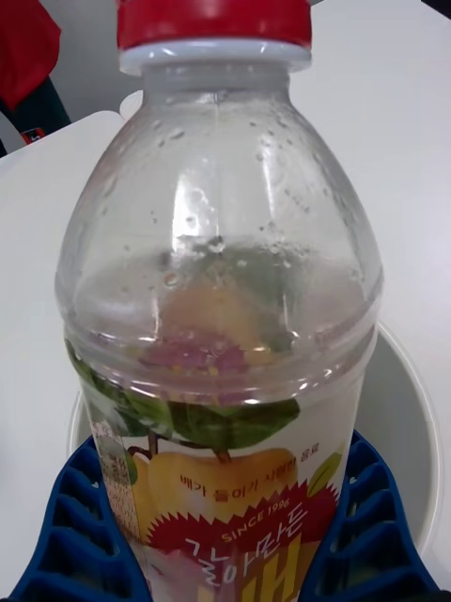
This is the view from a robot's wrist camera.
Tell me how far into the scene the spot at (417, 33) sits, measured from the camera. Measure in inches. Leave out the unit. 26.1
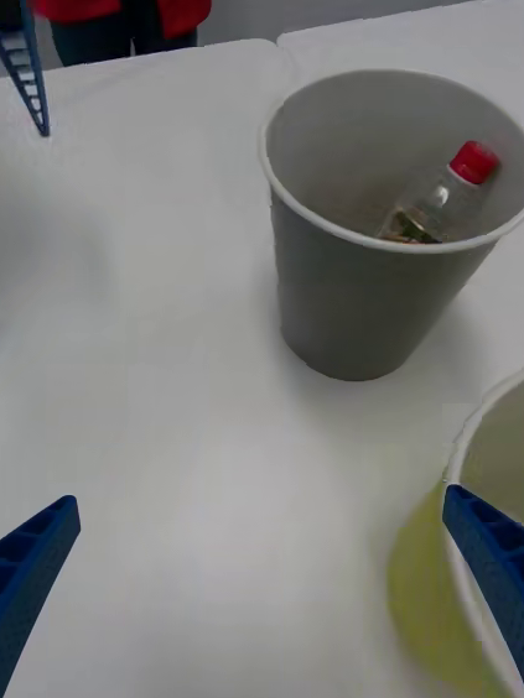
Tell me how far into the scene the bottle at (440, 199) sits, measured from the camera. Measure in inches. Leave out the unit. 16.2
